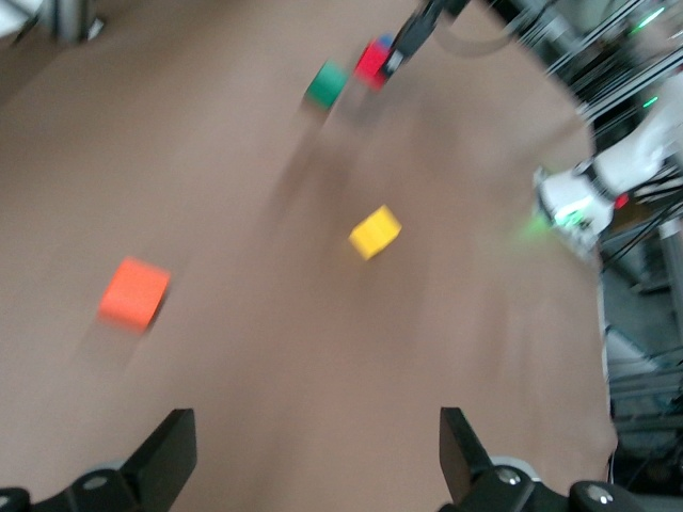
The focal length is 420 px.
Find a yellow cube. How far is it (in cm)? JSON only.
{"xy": [374, 230], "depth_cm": 65.0}
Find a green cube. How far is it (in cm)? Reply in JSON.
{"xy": [328, 84], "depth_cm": 72.7}
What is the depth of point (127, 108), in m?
0.559
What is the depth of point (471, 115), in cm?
109.0
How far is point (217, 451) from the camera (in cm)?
45.2
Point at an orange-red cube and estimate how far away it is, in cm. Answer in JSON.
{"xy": [134, 293], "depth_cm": 43.1}
